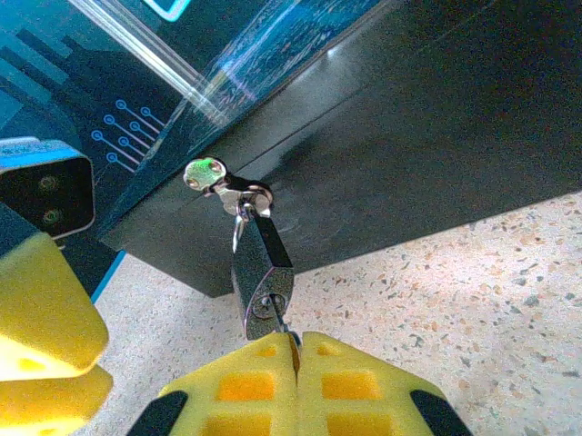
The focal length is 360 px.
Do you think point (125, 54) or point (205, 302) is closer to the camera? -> Point (205, 302)
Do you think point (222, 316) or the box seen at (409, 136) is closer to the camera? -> The box seen at (409, 136)
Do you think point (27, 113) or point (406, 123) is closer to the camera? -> Point (406, 123)
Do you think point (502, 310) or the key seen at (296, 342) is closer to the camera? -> The key seen at (296, 342)
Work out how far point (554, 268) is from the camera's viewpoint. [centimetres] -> Roughly 10.3 centimetres
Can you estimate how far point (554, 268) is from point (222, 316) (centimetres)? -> Roughly 17.8 centimetres
